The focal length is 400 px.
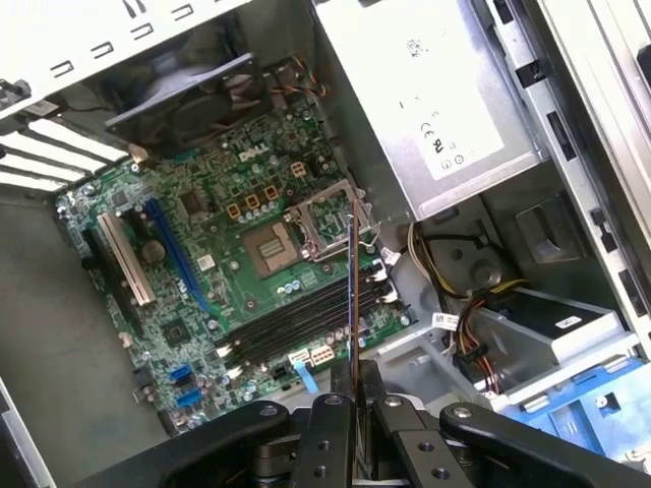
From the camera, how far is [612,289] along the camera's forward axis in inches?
8.47

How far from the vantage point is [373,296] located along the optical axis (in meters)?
0.355

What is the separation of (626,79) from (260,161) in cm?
26.2

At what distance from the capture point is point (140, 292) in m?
0.349

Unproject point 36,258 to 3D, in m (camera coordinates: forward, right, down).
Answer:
(0.312, -0.228, 0.008)

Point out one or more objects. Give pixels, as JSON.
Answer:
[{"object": "ram", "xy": [352, 296]}]

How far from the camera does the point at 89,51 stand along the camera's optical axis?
0.198 metres

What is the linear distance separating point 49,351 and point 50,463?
0.248 feet

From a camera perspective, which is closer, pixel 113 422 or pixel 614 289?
pixel 614 289

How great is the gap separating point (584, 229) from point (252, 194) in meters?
0.251

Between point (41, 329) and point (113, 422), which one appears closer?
point (41, 329)

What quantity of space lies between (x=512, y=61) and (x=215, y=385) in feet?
1.102

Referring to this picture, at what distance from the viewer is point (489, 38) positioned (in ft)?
0.704

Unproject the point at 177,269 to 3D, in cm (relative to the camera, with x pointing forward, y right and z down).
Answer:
(36.0, -13.3, 1.9)

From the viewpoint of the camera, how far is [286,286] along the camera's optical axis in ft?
1.168

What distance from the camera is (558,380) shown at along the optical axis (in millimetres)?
214

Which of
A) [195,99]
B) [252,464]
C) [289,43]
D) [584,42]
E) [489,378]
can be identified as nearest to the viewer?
[252,464]

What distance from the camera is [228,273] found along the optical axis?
0.361 metres
